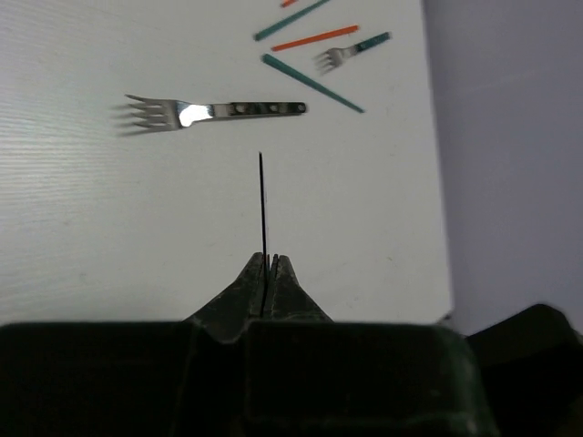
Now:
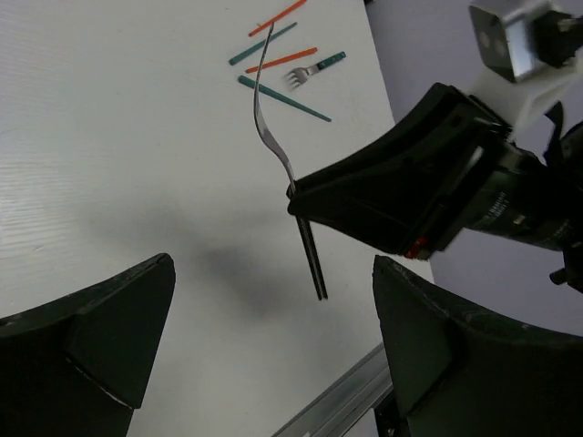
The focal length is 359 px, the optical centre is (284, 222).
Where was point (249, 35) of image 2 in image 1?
[281, 5]
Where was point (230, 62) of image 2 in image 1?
[256, 37]
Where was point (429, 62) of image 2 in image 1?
[483, 52]
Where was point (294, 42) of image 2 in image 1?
[333, 17]
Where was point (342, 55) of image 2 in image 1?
[387, 36]
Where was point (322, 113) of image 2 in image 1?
[355, 103]
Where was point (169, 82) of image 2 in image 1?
[179, 57]
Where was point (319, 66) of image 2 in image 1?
[358, 48]
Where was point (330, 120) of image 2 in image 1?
[362, 112]
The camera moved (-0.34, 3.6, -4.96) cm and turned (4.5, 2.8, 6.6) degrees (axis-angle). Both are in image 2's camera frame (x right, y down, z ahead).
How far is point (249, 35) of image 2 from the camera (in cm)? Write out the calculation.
In image 1: (281, 5)
Lens distortion: small
Corrected for the turn = (281, 5) rotated by (-4.5, -2.8, -6.6) degrees = (242, 44)
Disparity in y = 44 - 35 = 9 px, too small to triangulate
Estimated depth ≈ 45.5 cm
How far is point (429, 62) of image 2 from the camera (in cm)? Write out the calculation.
In image 1: (483, 52)
Lens distortion: small
Corrected for the turn = (483, 52) rotated by (-4.5, -2.8, -6.6) degrees = (436, 70)
Disparity in y = 70 - 62 = 8 px, too small to triangulate
Estimated depth ≈ 76.4 cm
